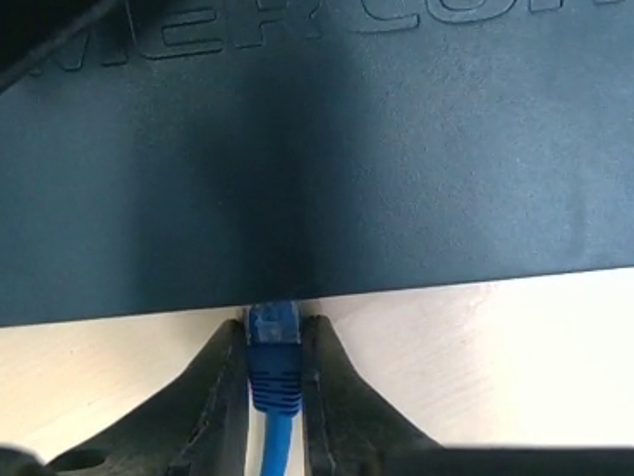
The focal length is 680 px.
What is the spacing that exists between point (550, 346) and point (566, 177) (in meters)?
0.055

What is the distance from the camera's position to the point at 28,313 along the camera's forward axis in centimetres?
12.5

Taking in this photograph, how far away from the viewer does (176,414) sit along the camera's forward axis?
0.091 m

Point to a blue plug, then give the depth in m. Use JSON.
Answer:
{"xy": [274, 358], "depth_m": 0.137}

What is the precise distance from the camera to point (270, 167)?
0.116 meters

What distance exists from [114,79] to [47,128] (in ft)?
0.048

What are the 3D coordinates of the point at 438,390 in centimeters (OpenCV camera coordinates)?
(2.9, 3.6, 16.2)

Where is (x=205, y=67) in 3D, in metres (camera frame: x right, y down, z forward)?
(-0.018, -0.027, 0.109)

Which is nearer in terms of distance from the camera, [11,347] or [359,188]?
[359,188]

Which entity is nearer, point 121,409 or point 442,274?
point 442,274

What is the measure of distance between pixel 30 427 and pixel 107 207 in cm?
8.2

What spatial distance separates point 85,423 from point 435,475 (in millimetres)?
153

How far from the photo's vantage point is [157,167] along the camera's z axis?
11.6cm

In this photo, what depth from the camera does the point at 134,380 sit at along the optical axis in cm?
16.3

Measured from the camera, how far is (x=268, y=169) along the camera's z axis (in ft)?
0.380

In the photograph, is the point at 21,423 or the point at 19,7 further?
the point at 21,423

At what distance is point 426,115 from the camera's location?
11.1 cm

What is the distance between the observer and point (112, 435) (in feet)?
0.275
